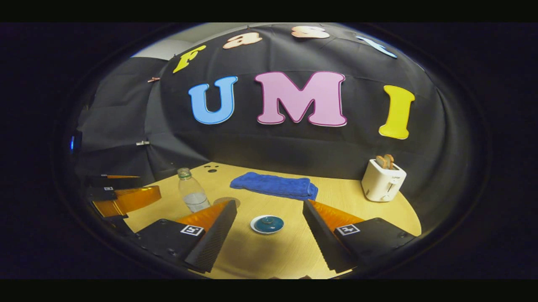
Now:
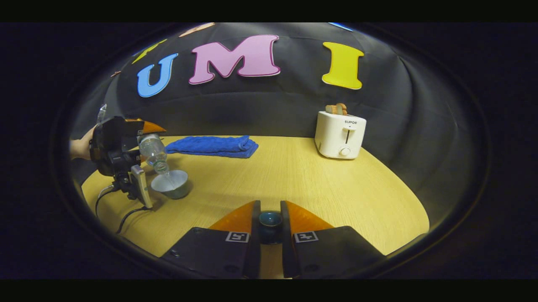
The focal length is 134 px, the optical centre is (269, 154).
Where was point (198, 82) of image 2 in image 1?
[267, 123]
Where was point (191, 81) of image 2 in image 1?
[259, 119]
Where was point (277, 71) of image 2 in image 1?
[344, 122]
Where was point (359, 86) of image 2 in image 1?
[406, 136]
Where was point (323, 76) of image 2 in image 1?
[380, 128]
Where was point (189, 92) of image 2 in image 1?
[256, 130]
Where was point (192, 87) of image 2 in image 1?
[260, 126]
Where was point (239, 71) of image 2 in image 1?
[310, 118]
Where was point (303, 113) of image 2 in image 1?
[357, 160]
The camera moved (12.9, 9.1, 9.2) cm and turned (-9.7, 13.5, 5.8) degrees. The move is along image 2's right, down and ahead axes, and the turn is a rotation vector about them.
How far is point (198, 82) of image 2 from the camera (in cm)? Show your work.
Same point in image 1: (267, 123)
Lens distortion: too large to triangulate
Estimated depth: about 42.3 cm
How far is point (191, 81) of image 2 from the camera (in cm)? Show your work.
Same point in image 1: (259, 119)
Lens distortion: too large to triangulate
Estimated depth: about 41.6 cm
